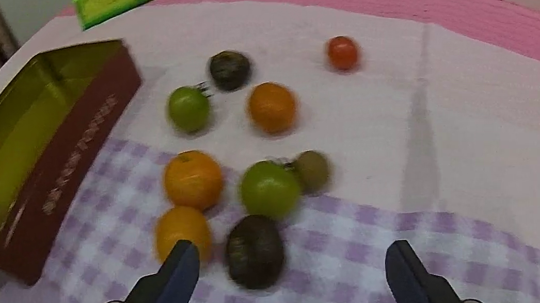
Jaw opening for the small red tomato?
28 millimeters
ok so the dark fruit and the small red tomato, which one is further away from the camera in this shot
the small red tomato
